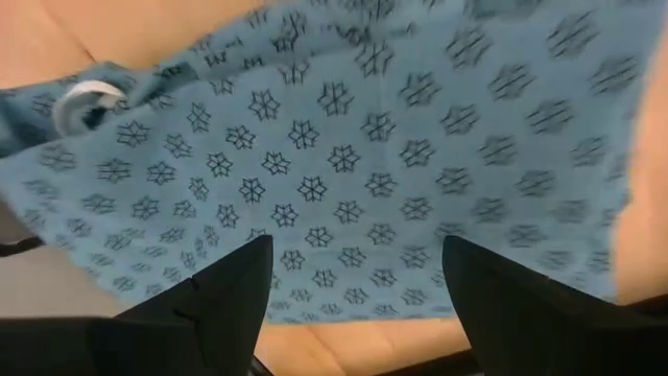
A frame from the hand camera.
What margin of depth does the point at x=232, y=121 have over the point at x=520, y=327? Reply in plain English.
4.6 cm behind.

What distance separates the point at x=146, y=175 from the camera? Reply in plain English.
Estimated at 13.3 cm.

How far does the point at x=62, y=153 lie from the point of view of this shot? Reply in plain English.
Estimated at 12.6 cm.

What is the Euclidean distance between the point at x=232, y=121 and the point at x=116, y=241? Reply in plain English.
They're about 8.3 cm apart.

distance camera the point at x=116, y=241
Reply in plain English.
Its depth is about 14.9 cm.

What is the distance between the camera and the point at x=542, y=323? Reply in plain English.
6.5 cm from the camera.

